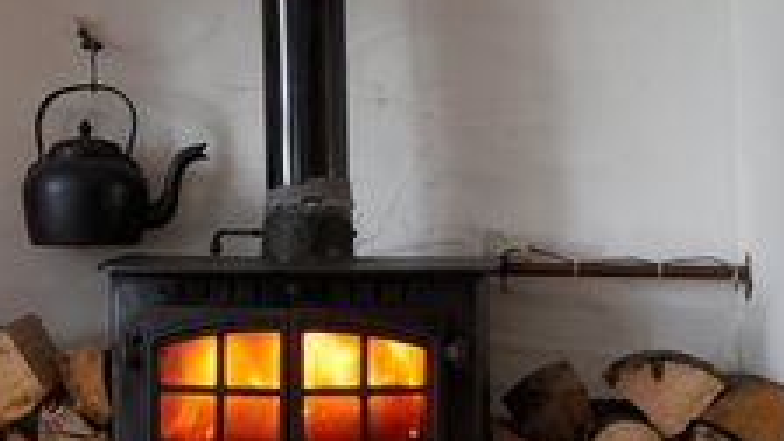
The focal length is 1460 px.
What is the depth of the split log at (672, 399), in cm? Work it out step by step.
Opposite edges: (619, 358), (699, 420)
Actual size ≈ 15.9 cm
Apparent size = sqrt((699 - 619)^2 + (420 - 358)^2) = 101 px
Distance = focal length * actual size / apparent size = 1460 * 15.9 / 101 = 229.8 cm
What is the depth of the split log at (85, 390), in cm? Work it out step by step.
Opposite edges: (92, 343), (97, 426)
Actual size ≈ 13.4 cm
Apparent size = sqrt((97 - 92)^2 + (426 - 343)^2) = 83 px
Distance = focal length * actual size / apparent size = 1460 * 13.4 / 83 = 235.7 cm
